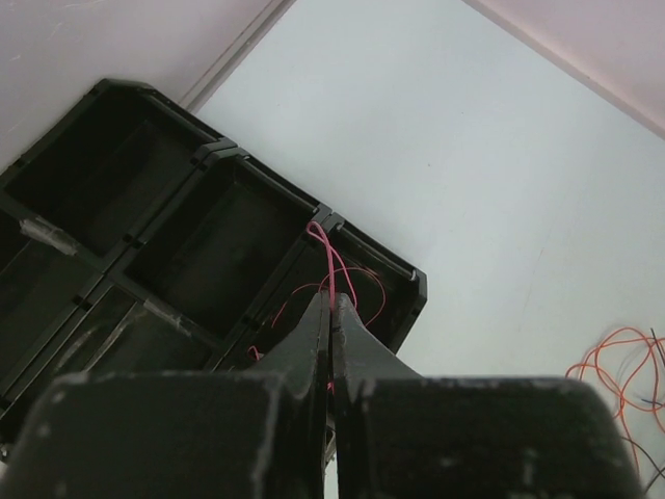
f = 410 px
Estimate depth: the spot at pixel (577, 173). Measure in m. 0.52
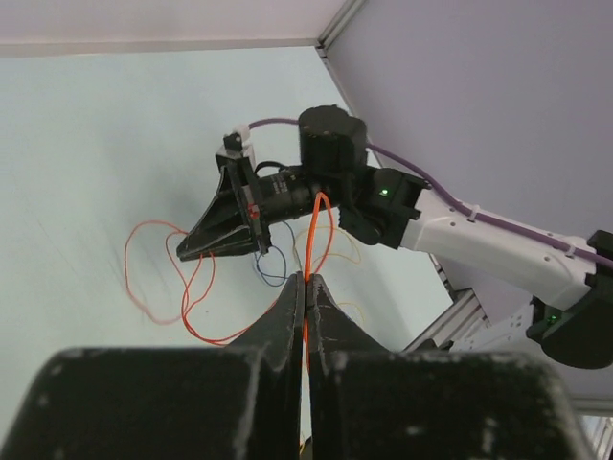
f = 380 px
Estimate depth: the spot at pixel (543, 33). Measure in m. 0.65
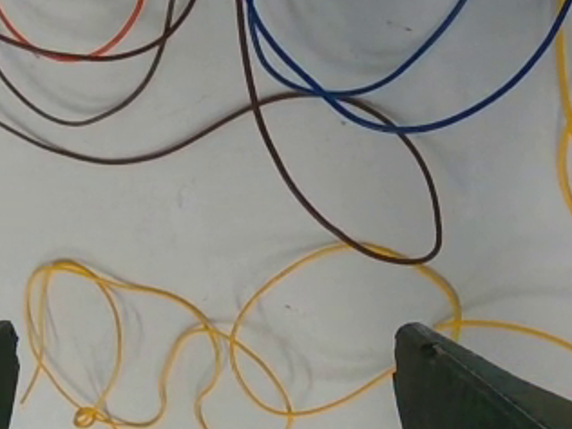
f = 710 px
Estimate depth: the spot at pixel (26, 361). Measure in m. 0.39
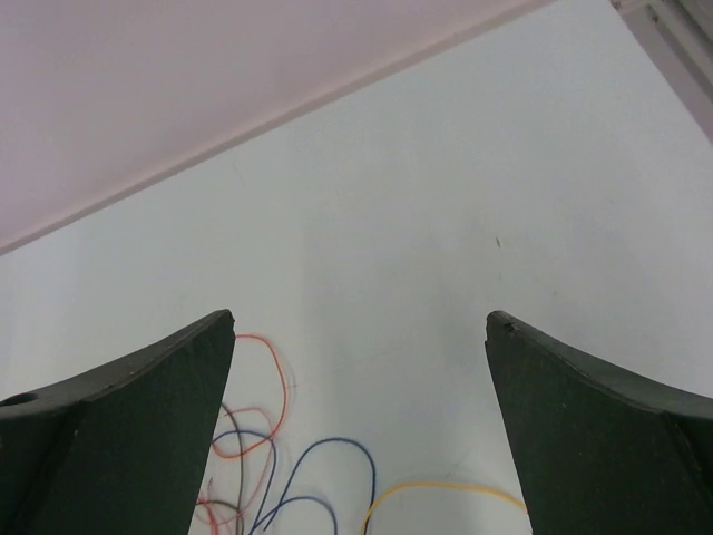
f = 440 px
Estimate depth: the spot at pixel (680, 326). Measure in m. 0.29
